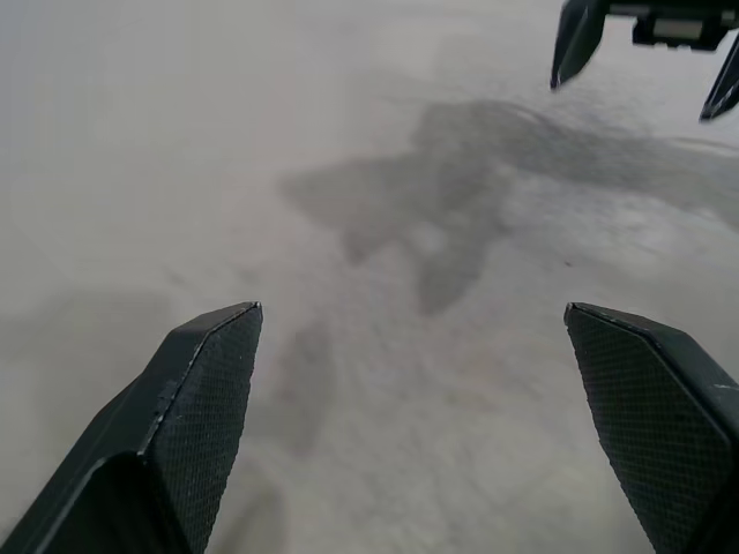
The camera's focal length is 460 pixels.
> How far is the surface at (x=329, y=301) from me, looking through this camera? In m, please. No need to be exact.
about 0.22 m
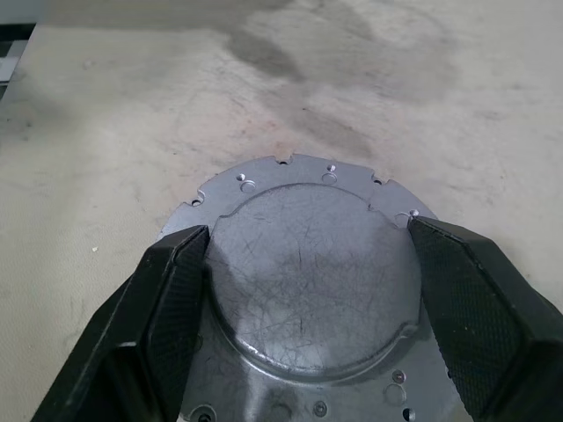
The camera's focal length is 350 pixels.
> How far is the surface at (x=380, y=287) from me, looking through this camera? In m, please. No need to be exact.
about 0.09 m
